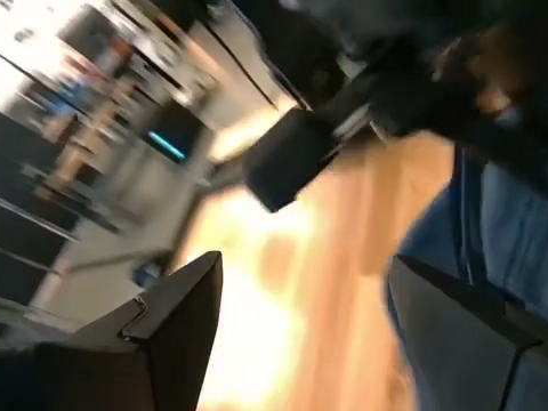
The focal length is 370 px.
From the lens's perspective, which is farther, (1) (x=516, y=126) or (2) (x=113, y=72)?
(2) (x=113, y=72)

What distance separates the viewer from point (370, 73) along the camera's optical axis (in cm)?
13.7

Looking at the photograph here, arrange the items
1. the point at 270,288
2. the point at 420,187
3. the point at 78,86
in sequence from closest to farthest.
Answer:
the point at 420,187 < the point at 270,288 < the point at 78,86

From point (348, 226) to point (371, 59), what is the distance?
295mm

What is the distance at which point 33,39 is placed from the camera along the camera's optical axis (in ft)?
11.206

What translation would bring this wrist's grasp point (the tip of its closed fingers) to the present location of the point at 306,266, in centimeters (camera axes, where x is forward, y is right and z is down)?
(32.0, 2.6, 5.1)

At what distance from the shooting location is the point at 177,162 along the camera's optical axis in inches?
145.05

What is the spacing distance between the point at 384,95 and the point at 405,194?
26.8 cm

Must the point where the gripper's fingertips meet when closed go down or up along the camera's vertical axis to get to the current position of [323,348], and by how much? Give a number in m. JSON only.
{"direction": "down", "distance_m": 0.117}

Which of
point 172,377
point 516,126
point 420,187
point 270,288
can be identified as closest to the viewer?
point 172,377

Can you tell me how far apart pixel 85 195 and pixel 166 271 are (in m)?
3.128

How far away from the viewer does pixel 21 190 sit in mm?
3450

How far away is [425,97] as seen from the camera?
0.128m

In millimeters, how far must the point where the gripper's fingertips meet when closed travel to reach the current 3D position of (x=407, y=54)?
84

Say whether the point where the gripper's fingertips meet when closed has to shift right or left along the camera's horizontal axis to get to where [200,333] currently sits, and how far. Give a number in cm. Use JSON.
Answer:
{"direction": "left", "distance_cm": 2.9}

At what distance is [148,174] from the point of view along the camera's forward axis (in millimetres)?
3753

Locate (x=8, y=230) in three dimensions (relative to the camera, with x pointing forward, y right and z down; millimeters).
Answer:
(3433, -2453, 227)

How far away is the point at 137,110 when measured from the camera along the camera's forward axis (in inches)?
149.42

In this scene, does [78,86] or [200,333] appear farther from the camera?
[78,86]

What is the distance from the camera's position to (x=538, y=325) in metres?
0.065

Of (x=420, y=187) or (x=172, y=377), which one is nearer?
(x=172, y=377)

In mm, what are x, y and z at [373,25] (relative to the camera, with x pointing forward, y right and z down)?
(127, 35, -62)

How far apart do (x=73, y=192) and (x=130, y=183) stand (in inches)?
20.12

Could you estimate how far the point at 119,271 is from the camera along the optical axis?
316.6cm

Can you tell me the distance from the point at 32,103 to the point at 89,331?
413.3cm

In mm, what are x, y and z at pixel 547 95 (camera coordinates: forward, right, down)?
(128, 97, -39)

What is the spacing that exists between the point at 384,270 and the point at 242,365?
0.195m
